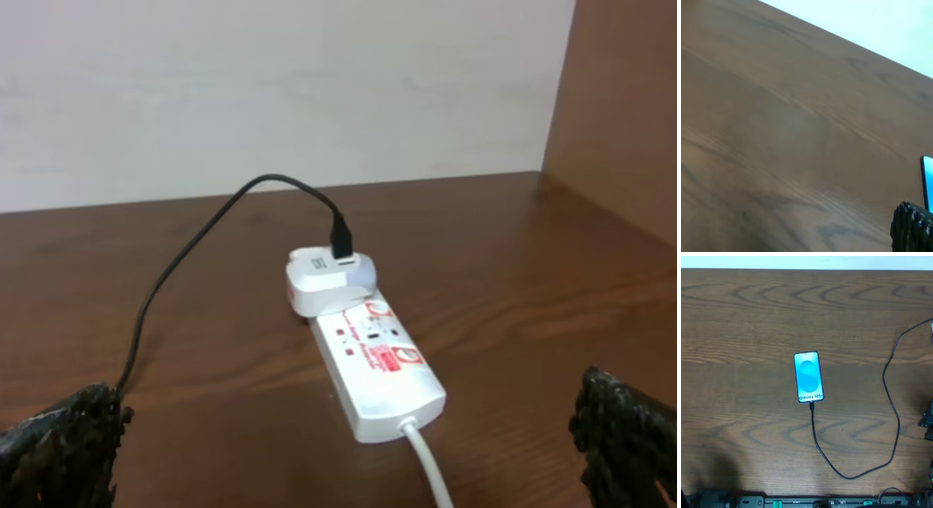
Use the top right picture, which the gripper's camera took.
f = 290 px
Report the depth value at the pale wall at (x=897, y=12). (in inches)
It's roughly 29.2 inches from the lens.
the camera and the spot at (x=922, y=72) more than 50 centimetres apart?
Yes
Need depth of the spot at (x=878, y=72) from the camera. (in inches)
Depth: 29.6 inches.
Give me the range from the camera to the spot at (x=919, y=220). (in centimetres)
Maybe 9.2 centimetres.
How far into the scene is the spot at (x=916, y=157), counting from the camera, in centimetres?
Close to 58.7 centimetres.
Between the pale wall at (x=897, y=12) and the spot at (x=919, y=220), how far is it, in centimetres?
Roughly 74.4 centimetres in a straight line.
